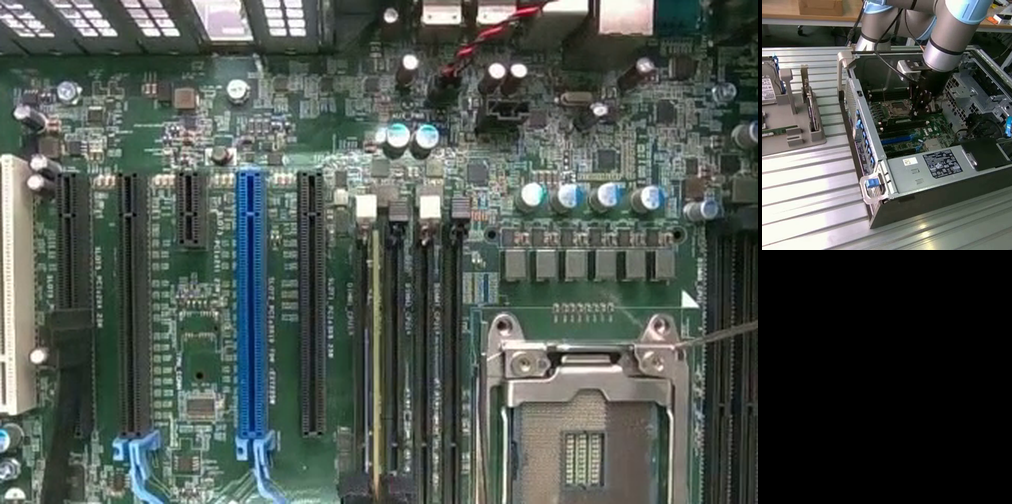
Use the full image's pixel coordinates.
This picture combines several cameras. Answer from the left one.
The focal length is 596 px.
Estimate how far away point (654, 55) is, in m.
0.21
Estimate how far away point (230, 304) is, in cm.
20.8
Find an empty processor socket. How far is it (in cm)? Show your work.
Position in the image: (587, 441)
Edges: (483, 440), (688, 444)
Apparent size = √((688 − 483)² + (444 − 440)²) = 205 px
True size ≈ 7.4 cm
Depth = focal length × true size / apparent size = 596 × 7.4 / 205 = 21.5 cm
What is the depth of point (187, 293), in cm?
20.8
